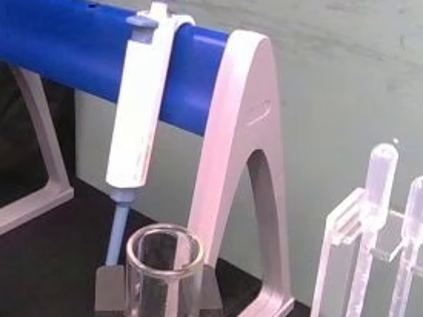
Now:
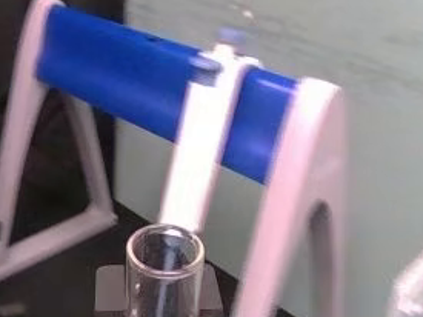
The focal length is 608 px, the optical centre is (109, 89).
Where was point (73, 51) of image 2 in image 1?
[18, 24]
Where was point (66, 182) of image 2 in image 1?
[26, 163]
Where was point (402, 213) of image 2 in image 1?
[351, 174]
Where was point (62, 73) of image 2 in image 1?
[9, 44]
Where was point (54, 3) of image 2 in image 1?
out of view
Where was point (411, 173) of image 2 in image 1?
[358, 134]
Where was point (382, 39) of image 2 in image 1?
[324, 6]
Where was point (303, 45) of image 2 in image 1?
[251, 17]
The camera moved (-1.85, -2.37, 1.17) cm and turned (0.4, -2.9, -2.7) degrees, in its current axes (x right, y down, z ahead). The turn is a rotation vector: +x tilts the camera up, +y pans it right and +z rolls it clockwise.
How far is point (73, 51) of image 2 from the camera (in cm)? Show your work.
Same point in image 1: (18, 24)
Lens distortion: small
With the camera's turn undone = (18, 24) rotated by (-0.4, 2.9, 2.7) degrees = (52, 25)
Parallax in y = 25 - 51 = -26 px
Pixels from centre = 25 - 89 = -64 px
Depth = (focal length · move down - pixels from centre · move ahead) / parallax = (608 · (-2.37) - (-64) · 1.17) / (-26) = (-1440.96 - (-74.88)) / (-26) = -1366.08 / (-26) = 52.5 cm
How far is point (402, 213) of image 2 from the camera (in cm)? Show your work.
Same point in image 1: (351, 174)
Lens distortion: small
With the camera's turn undone = (351, 174) rotated by (-0.4, 2.9, 2.7) degrees = (383, 193)
Parallax in y = 193 - 213 = -20 px
Pixels from centre = 193 - 89 = 104 px
Depth = (focal length · move down - pixels from centre · move ahead) / parallax = (608 · (-2.37) - 104 · 1.17) / (-20) = (-1440.96 - 121.68) / (-20) = -1562.64 / (-20) = 78.1 cm
